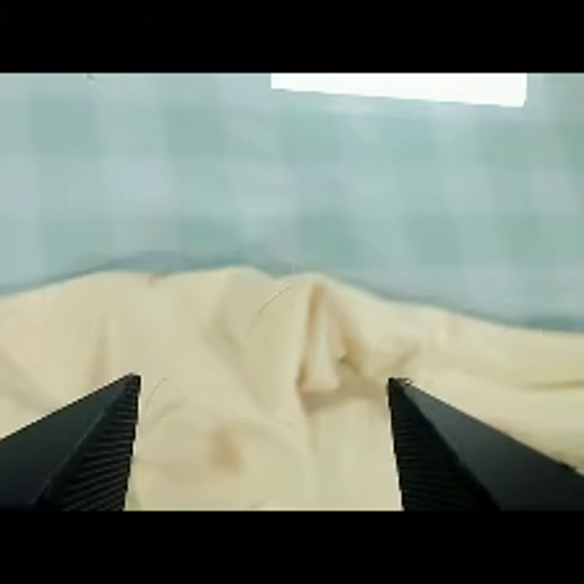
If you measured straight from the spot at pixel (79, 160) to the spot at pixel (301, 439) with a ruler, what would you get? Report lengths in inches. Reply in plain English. About 8.1 inches.
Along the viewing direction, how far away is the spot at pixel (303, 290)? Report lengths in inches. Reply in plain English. Looks like 15.4 inches.
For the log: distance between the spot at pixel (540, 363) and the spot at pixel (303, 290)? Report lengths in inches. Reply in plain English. About 7.0 inches apart.
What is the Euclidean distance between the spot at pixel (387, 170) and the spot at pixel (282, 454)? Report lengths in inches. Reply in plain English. Around 8.1 inches, point to point.
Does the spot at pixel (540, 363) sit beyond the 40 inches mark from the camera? no
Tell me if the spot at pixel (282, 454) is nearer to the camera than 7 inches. no
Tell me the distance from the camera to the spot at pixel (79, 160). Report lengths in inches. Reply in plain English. 14.2 inches.
